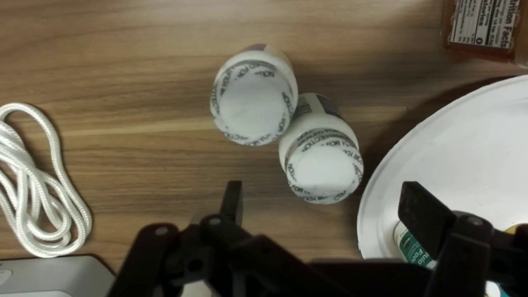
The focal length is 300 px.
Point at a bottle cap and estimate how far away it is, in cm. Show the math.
Location: (323, 162)
Edge pixels: (313, 129), (334, 202)
Size in the image = sqrt((334 - 313)^2 + (202 - 129)^2) = 76 px
Real size ≈ 4.1 cm
Distance from the camera = focal length * real size / size in the image = 300 * 4.1 / 76 = 16.2 cm
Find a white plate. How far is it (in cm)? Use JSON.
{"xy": [460, 153], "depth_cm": 23.6}
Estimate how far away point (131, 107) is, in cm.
23.0
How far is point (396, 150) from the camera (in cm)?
21.4
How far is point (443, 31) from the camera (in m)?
0.198
